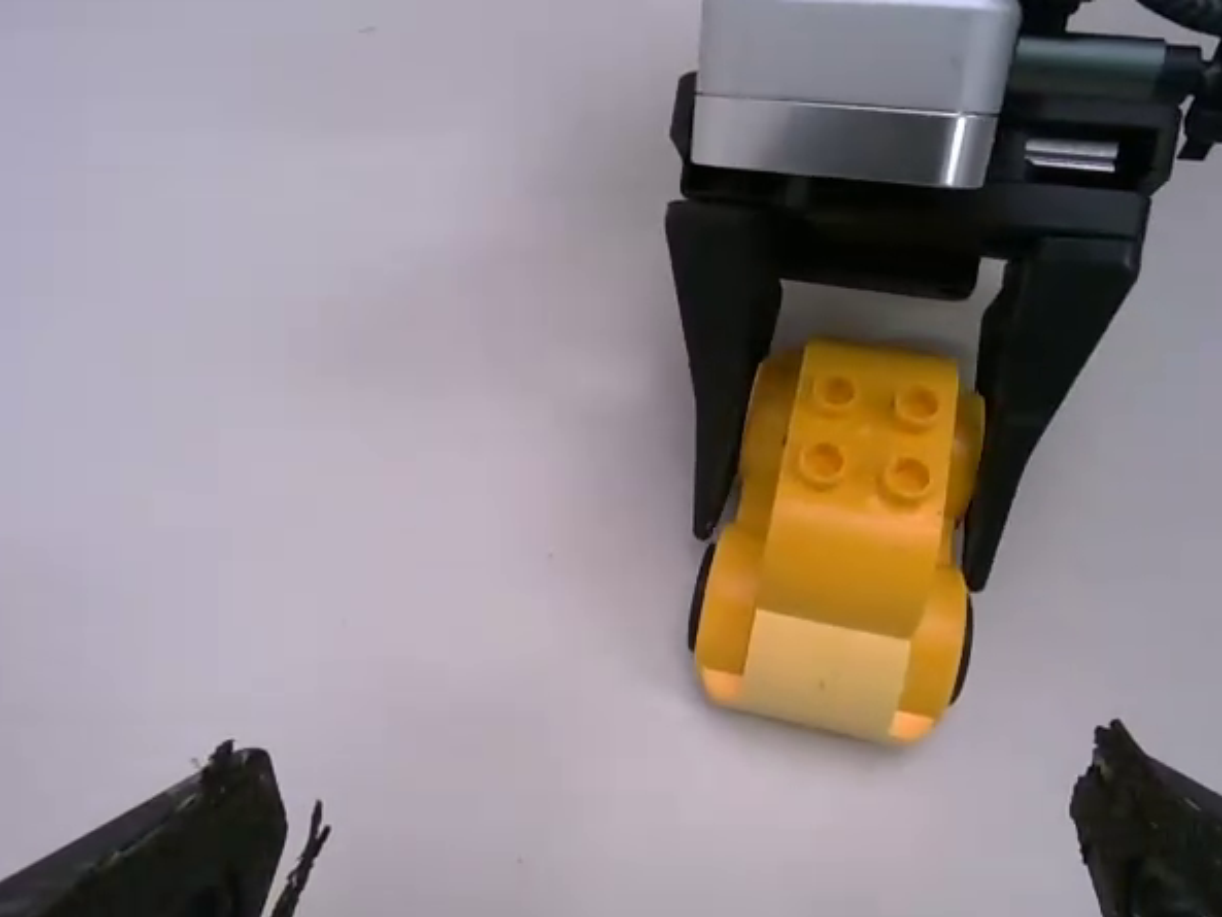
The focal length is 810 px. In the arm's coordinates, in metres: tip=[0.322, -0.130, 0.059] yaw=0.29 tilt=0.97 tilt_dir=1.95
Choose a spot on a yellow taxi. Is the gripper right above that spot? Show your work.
Yellow taxi: at (843, 534)
Going straight down, the gripper lands at: (721, 864)
Error right in the picture ≈ 0.029 m
Error up in the picture ≈ 0.056 m
Picture right, in the arm's axes = (cos(yaw), sin(yaw)) = (cos(0.29), sin(0.29)) = (0.958, 0.286)
Picture up, in the arm's axes = (-sin(yaw), cos(yaw)) = (-0.286, 0.958)
Move = error right × picture right + error up × picture up = 0.029 × (0.958, 0.286) + 0.056 × (-0.286, 0.958) = (0.012, 0.062) m
Goal = tip + move = (0.322, -0.130) + (0.012, 0.062) = (0.334, -0.068) m
Distance to move = √(0.012² + 0.062²) = 0.063 m
Lined up (within 0.02 m)? 0.063 ≥ 0.02, so no
